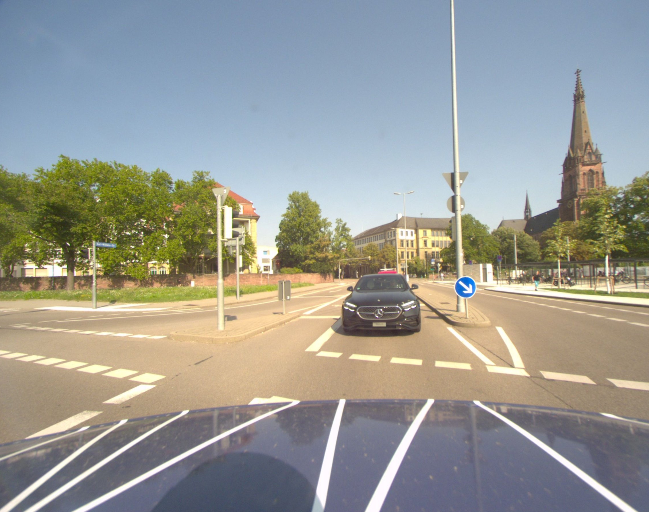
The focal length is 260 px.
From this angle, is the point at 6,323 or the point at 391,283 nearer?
the point at 391,283

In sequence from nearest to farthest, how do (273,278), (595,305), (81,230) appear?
(595,305) < (81,230) < (273,278)

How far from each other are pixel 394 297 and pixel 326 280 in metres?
54.1

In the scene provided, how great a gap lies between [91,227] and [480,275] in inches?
1834

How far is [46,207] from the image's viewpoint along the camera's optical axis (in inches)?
877

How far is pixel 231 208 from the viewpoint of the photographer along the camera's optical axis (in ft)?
143

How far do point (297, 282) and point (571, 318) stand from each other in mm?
40000

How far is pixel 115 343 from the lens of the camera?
6.94m

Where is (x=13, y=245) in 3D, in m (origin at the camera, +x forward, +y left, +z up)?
(35.06, 37.93, 1.24)

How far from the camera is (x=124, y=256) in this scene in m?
44.5

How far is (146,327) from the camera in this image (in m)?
9.46

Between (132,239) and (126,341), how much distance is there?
4907 centimetres

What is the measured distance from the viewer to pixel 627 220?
52.0 meters

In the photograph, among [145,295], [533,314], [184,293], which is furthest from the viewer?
[184,293]

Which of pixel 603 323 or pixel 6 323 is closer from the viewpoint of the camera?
pixel 603 323

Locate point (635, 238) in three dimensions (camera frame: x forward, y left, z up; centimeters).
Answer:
(4665, -6060, 339)

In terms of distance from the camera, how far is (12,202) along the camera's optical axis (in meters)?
38.3

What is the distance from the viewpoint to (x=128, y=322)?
1056cm

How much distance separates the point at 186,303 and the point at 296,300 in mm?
6990

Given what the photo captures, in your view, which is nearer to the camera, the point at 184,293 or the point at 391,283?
the point at 391,283

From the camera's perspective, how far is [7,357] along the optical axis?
6.14 m

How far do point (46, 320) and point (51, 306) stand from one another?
6.47 meters

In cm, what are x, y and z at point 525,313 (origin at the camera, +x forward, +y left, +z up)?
(877, -725, -204)
